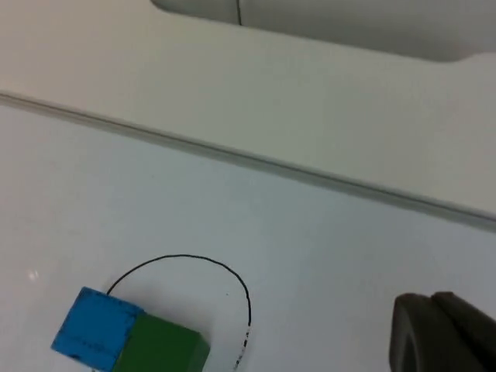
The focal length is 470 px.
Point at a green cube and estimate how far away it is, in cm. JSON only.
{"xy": [160, 345], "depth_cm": 33.4}
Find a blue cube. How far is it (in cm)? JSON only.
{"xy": [91, 336], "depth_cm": 33.8}
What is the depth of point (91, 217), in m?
0.44
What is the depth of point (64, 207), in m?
0.45
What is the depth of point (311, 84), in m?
0.51
